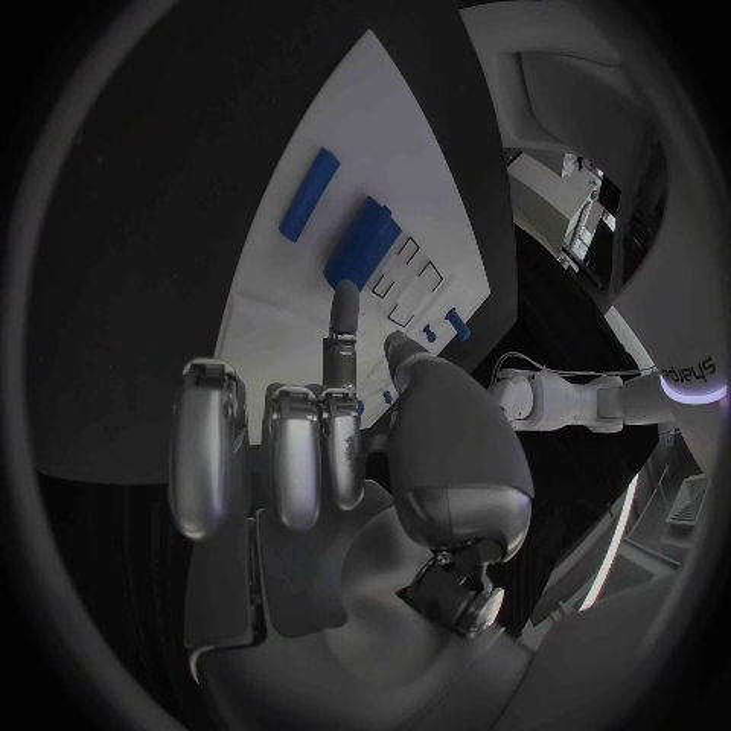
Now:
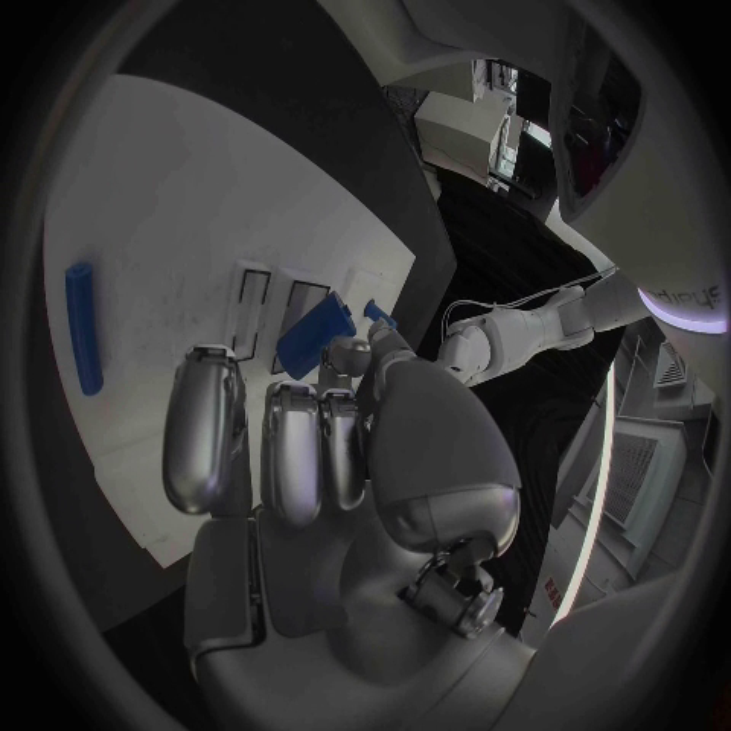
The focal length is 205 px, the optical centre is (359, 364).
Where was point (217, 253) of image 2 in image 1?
[394, 212]
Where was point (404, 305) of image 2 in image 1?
[470, 329]
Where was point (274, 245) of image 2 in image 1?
[422, 229]
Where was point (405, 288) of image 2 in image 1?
[476, 314]
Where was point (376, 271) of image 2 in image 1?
[464, 287]
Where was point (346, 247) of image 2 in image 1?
[455, 257]
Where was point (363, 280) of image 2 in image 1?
[454, 290]
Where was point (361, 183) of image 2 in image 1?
[476, 217]
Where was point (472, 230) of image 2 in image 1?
[535, 297]
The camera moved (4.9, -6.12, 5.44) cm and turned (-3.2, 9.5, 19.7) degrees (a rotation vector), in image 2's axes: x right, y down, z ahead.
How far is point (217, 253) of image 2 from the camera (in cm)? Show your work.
In image 1: (394, 212)
Lens distortion: too large to triangulate
Depth by eye ≈ 9.5 cm
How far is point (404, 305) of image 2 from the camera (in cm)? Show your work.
In image 1: (470, 329)
Lens distortion: too large to triangulate
Depth by eye ≈ 38.1 cm
